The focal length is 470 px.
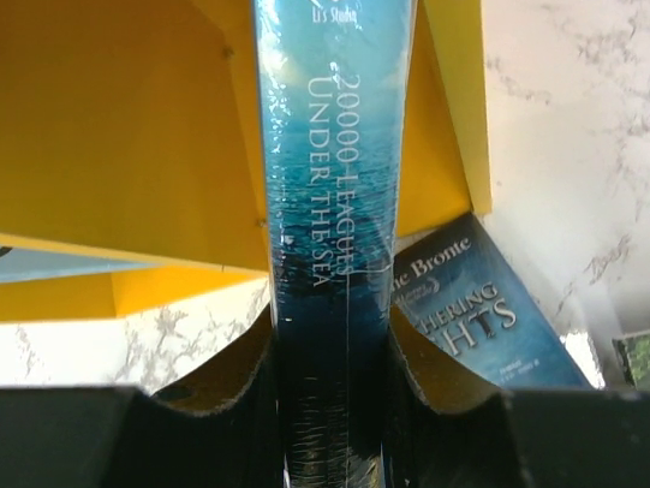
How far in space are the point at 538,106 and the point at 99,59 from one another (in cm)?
28.9

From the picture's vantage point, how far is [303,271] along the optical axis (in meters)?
0.09

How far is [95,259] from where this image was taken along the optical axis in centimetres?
32.3

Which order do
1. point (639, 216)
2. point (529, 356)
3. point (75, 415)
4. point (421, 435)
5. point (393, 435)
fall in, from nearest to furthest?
1. point (75, 415)
2. point (421, 435)
3. point (393, 435)
4. point (529, 356)
5. point (639, 216)

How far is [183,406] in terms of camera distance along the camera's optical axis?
0.07m

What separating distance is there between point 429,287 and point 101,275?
0.29 m

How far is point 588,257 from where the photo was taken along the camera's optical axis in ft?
1.02

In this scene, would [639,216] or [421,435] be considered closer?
[421,435]

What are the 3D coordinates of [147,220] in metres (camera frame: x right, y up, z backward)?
(-0.096, 0.013, -0.257)

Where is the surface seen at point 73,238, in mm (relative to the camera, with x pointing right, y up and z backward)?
(-109, 2, -207)

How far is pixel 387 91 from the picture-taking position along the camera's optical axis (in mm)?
80

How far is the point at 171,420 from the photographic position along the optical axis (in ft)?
0.14

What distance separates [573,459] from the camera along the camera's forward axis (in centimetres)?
3.1

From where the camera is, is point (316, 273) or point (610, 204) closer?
point (316, 273)

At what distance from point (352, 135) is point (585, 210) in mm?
291

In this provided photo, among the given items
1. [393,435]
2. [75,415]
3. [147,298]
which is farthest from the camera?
[147,298]

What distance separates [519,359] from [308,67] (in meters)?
0.26

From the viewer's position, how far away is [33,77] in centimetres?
21.1

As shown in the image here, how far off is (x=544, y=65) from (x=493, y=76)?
0.04m

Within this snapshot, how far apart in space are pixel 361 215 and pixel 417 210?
0.26 metres

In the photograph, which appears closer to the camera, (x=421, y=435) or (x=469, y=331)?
(x=421, y=435)

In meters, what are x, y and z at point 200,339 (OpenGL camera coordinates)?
(-0.107, -0.082, -0.406)

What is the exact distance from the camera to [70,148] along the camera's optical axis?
0.22m
